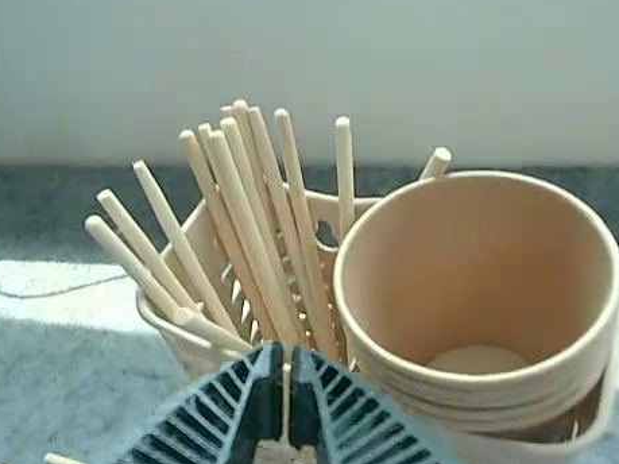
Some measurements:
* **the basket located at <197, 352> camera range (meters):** 0.20
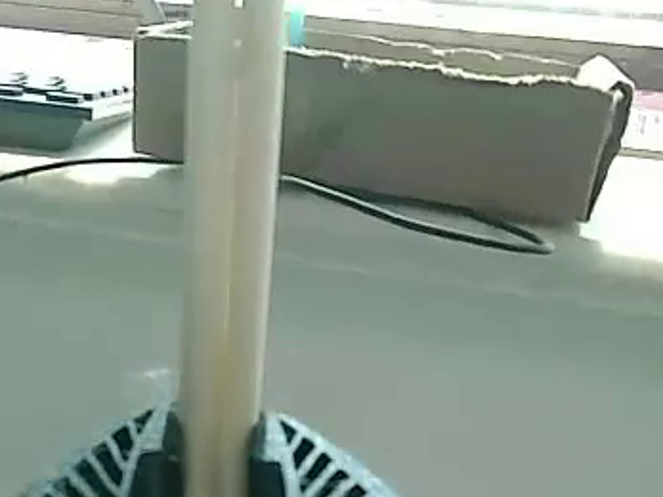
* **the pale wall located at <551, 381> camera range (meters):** 0.37
